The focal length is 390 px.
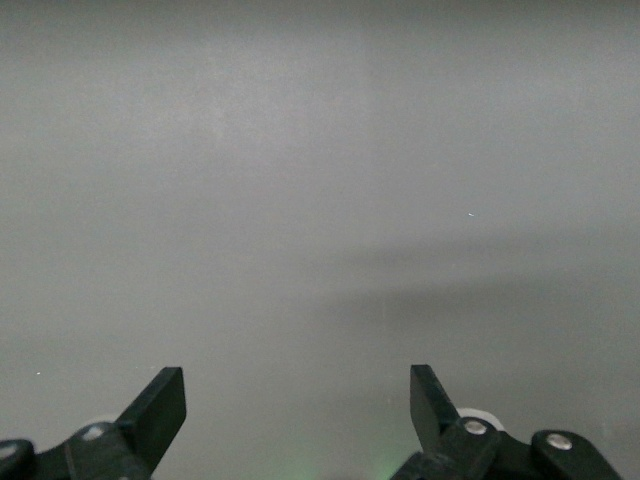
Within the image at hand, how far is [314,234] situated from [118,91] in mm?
338

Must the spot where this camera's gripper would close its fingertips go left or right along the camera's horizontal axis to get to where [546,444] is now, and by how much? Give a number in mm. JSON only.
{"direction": "right", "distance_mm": 66}

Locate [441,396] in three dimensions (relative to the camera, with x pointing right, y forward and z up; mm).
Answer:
(38, 123, -49)

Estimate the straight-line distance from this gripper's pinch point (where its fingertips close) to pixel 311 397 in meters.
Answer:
0.507

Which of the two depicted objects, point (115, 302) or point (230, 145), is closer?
point (230, 145)

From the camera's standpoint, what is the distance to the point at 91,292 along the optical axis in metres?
0.595

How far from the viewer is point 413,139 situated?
1.795 feet

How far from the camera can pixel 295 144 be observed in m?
0.548

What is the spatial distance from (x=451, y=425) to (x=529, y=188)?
540 mm

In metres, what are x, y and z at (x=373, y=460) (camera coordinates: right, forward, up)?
(0.086, 0.660, -0.370)

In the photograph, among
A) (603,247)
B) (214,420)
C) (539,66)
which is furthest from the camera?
(214,420)

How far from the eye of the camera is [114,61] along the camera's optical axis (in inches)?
20.64

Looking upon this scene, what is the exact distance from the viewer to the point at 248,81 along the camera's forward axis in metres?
0.530

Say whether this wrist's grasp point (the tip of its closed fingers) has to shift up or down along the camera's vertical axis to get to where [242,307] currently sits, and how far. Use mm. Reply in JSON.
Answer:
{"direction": "down", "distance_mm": 36}

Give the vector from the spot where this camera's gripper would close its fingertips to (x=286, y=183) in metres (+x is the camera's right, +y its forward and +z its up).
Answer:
(-0.042, 0.396, 0.150)

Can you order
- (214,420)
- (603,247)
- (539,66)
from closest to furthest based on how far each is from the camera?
(539,66) → (603,247) → (214,420)

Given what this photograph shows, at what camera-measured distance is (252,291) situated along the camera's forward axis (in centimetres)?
59.5

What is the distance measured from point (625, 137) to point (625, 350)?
1.099ft

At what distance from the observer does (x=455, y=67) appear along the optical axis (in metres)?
0.527

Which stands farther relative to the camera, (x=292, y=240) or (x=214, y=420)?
(x=214, y=420)

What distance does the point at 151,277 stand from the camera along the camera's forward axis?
1.936 ft

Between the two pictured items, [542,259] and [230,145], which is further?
[542,259]

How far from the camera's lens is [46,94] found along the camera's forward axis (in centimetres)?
53.3

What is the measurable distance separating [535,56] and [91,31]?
60.2 cm

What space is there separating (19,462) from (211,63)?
0.530 m

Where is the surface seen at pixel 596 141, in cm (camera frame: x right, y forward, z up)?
(39.0, 54.8, 14.7)

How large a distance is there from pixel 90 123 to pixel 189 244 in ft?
0.711
